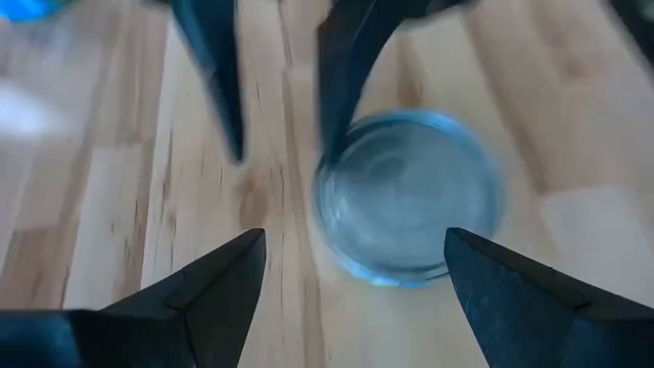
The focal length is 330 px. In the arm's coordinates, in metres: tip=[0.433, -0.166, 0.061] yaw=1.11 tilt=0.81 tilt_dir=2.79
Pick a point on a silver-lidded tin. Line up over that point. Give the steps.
Silver-lidded tin: at (410, 185)
Where the gripper would land: (362, 269)
Offset right in the picture ≈ 0.024 m
Offset up in the picture ≈ 0.039 m
Picture right, in the arm's axes = (cos(yaw), sin(yaw)) = (cos(1.11), sin(1.11)) = (0.445, 0.896)
Picture up, in the arm's axes = (-sin(yaw), cos(yaw)) = (-0.896, 0.445)
Move = offset right × picture right + offset up × picture up = 0.024 × (0.445, 0.896) + 0.039 × (-0.896, 0.445) = (-0.024, 0.039) m
Target = tip + move = (0.433, -0.166) + (-0.024, 0.039) = (0.409, -0.127) m
Distance to move = √((-0.024)² + 0.039²) = 0.046 m
Lined up before the move (within 0.02 m)? 0.046 ≥ 0.02, so no
